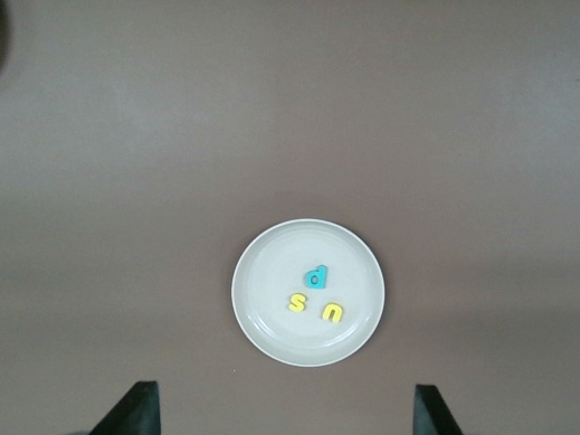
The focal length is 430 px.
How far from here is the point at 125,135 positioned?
0.585 meters

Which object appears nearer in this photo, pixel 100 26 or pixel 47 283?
pixel 100 26

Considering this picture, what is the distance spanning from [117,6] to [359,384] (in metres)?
0.588

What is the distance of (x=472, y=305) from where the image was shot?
0.558 m

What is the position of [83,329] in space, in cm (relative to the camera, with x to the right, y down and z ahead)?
(-29.1, 15.9, 62.2)

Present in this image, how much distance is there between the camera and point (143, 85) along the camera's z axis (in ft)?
1.887

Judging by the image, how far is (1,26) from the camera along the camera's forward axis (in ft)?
1.929

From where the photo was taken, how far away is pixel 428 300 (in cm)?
56.4

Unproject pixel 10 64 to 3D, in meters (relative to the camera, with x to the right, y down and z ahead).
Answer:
(-0.361, -0.198, 0.592)

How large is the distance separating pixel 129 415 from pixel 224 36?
517 millimetres

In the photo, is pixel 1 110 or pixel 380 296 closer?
pixel 380 296

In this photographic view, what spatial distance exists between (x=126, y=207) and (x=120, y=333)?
18.0cm

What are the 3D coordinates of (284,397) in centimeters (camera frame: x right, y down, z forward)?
(-0.7, 25.5, 60.2)

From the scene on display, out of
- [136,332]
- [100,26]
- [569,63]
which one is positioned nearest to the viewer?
[569,63]

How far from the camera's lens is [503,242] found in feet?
1.789

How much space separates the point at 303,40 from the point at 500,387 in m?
0.529

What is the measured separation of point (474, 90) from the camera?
53.0 cm

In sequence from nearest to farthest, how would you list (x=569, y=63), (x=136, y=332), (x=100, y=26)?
(x=569, y=63), (x=100, y=26), (x=136, y=332)

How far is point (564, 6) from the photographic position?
509 mm

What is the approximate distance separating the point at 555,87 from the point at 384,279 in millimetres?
321

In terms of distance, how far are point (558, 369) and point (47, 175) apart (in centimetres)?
74.1

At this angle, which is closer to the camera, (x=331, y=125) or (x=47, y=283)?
(x=331, y=125)

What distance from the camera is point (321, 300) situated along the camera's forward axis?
1.881ft
